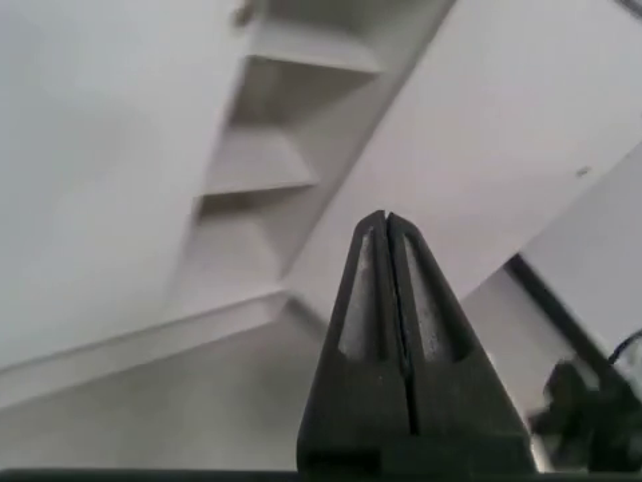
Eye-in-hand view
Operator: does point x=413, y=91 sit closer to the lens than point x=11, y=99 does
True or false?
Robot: False
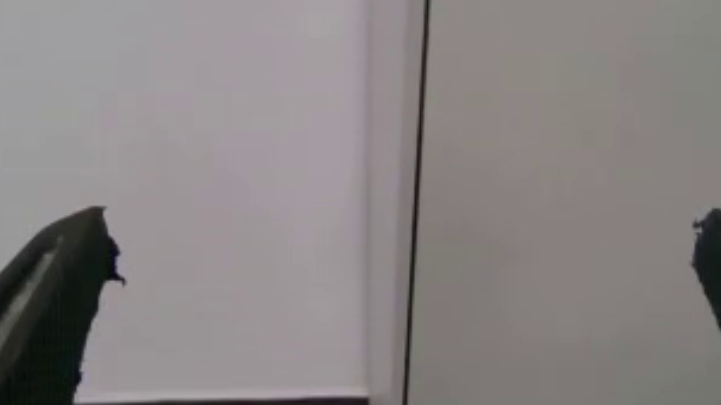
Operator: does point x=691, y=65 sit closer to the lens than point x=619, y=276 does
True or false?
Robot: True
